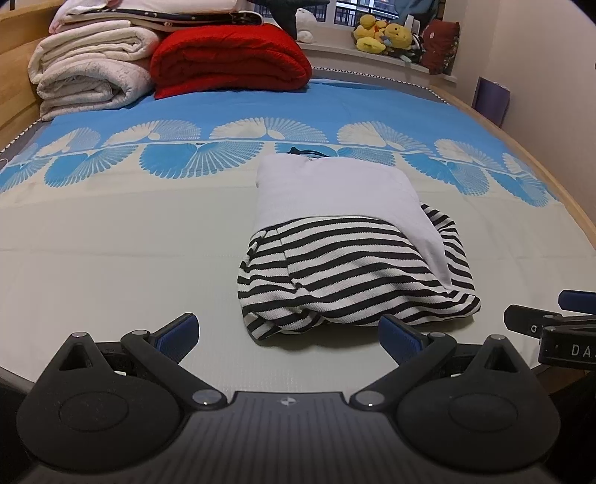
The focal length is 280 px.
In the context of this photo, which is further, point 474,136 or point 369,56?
point 369,56

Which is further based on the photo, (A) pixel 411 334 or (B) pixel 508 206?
(B) pixel 508 206

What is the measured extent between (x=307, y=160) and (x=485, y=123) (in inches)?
41.48

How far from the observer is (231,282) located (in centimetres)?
31.1

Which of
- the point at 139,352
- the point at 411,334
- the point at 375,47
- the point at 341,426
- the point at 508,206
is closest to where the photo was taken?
the point at 341,426

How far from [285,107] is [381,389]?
32.19 inches

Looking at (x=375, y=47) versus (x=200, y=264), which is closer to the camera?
(x=200, y=264)

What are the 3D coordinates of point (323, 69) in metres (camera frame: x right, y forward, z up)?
(0.173, 1.156, 0.900)

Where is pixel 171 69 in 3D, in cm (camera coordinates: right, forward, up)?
(-39.3, 72.2, 60.8)

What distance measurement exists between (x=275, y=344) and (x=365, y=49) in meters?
1.480

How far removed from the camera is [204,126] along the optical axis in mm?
616

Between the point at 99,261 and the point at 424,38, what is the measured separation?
5.973 feet

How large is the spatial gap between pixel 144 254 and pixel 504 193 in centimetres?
77.3

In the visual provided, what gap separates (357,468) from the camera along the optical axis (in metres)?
0.039

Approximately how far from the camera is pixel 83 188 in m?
0.426

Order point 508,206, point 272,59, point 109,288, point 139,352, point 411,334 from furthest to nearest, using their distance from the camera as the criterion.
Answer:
point 272,59 → point 508,206 → point 109,288 → point 411,334 → point 139,352

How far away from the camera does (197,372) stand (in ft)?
0.773

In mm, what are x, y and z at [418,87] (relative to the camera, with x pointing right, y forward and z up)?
(711, 1203, 895)

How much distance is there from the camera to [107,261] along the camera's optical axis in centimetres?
31.5

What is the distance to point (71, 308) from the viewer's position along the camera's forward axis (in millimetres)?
260

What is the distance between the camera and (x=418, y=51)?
3.786 feet

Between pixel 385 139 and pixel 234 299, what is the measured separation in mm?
571

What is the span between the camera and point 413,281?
252 mm
